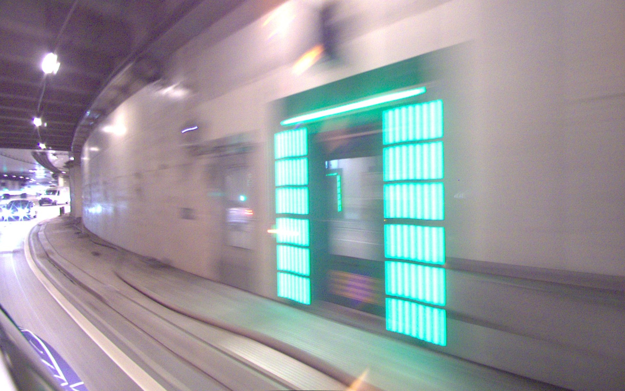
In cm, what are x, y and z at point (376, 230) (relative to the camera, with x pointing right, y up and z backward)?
(78, -40, -368)

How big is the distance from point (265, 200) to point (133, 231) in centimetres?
567

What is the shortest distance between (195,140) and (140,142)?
3404mm

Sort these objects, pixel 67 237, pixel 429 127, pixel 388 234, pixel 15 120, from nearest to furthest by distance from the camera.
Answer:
pixel 429 127
pixel 388 234
pixel 67 237
pixel 15 120

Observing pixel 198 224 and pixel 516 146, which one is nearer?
pixel 516 146

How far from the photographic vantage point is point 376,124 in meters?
3.60

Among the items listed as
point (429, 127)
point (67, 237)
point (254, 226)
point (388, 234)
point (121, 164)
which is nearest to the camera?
point (429, 127)

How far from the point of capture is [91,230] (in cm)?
1419

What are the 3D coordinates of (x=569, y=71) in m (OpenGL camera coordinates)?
(1.81, 0.82, -2.24)

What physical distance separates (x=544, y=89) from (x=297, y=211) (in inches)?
105

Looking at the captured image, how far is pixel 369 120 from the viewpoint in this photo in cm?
333

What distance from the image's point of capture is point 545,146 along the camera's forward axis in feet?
7.65

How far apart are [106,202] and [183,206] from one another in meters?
6.45

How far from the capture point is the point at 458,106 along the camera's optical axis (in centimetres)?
273

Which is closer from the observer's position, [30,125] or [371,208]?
[371,208]

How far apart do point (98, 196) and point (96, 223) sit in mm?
1164

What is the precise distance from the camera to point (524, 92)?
7.90 ft

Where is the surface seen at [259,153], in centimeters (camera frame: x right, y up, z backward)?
(-67, 55, -455)

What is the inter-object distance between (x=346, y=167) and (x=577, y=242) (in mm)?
2372

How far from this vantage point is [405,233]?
3076 millimetres

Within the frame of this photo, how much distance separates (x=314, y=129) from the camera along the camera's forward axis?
151 inches

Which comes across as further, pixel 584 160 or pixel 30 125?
pixel 30 125

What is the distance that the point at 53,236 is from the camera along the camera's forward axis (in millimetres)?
13836
